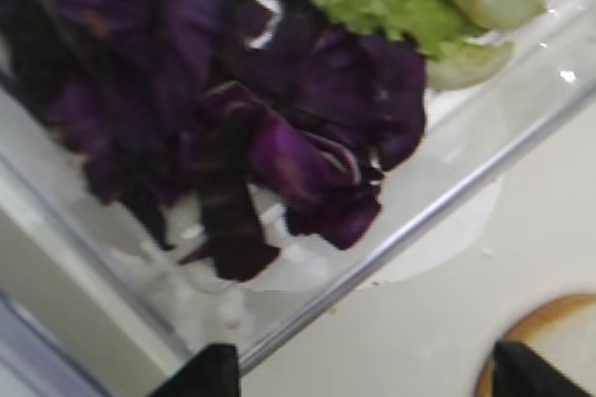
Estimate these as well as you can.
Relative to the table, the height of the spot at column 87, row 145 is 2.3 cm.
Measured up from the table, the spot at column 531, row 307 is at 0.0 cm.
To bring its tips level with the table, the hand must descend 8.8 cm.
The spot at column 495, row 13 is 2.0 cm above the table.
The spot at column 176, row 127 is 2.3 cm above the table.
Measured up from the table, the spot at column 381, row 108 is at 1.9 cm.
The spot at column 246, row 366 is 0.0 cm above the table.
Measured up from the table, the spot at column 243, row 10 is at 1.8 cm.
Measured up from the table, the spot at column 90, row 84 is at 2.4 cm.
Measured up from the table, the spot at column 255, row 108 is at 2.1 cm.
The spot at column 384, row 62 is 2.3 cm above the table.
